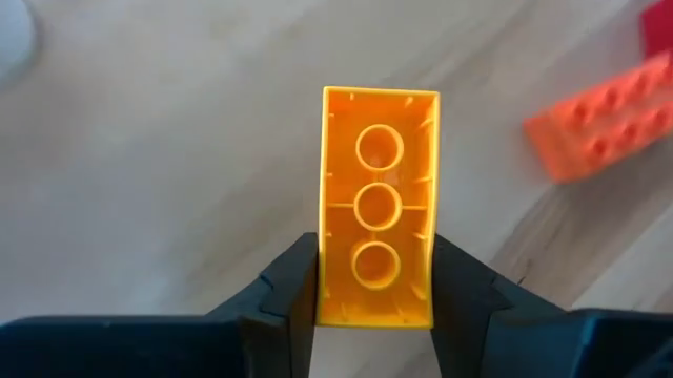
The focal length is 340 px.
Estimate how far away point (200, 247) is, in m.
0.137
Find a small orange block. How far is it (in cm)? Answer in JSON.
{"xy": [602, 125], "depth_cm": 13.9}
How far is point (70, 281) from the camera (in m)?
0.131
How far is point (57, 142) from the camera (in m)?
0.137
